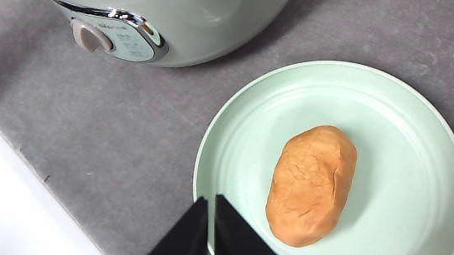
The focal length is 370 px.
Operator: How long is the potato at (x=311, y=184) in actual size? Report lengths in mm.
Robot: 93 millimeters.
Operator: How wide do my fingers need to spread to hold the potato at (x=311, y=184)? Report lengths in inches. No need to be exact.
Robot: 2 inches.
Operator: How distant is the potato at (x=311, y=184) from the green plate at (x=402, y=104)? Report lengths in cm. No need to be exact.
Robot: 10 centimeters.
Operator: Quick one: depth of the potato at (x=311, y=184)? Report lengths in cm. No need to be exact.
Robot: 26 centimeters.
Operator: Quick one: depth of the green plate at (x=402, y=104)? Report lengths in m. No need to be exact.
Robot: 0.29 meters.
